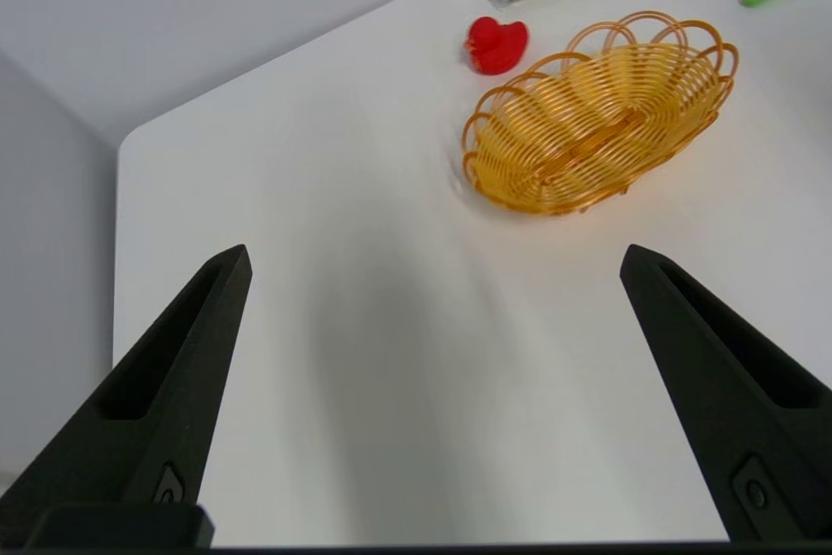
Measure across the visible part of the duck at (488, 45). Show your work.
Actual span ≈ 5.0 cm
Edge pixels: (465, 42), (524, 51)
Span in the image = √((524 − 465)² + (51 − 42)²) = 60 px
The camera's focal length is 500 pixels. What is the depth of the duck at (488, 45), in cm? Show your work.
Distance from the camera = focal length × actual span / span in the image = 500 × 5.0 / 60 = 41.7 cm
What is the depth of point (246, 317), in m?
0.391
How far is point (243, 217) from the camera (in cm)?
43.7
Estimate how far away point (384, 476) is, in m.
0.308
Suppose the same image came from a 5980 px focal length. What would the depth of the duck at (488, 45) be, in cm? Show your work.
Distance from the camera = focal length × actual span / span in the image = 5980 × 5.0 / 60 = 498.3 cm
